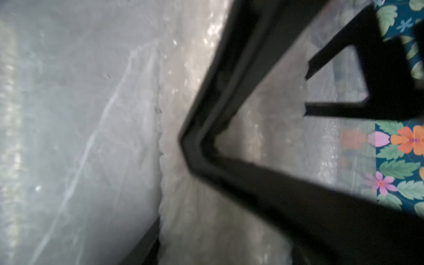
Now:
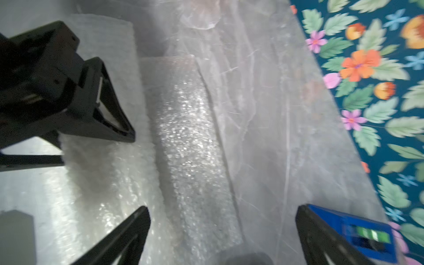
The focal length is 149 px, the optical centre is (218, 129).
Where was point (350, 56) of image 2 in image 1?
[412, 128]
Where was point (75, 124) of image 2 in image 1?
moved
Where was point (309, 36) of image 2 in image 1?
hidden
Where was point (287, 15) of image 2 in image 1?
hidden
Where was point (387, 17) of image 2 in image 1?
out of view
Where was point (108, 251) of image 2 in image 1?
on the gripper
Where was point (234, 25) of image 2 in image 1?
hidden
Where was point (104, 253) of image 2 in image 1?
on the gripper
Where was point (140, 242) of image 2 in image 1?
on the gripper
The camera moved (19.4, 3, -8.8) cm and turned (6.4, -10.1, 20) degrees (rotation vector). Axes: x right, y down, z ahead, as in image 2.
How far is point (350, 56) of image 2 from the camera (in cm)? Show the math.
Same point in image 1: (412, 128)
Lens distortion: small, but non-square pixels can throw off triangulation
Depth ~ 39.0 cm
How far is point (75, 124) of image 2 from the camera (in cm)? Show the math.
Same point in image 1: it moved, so can't triangulate
Depth ~ 11.4 cm
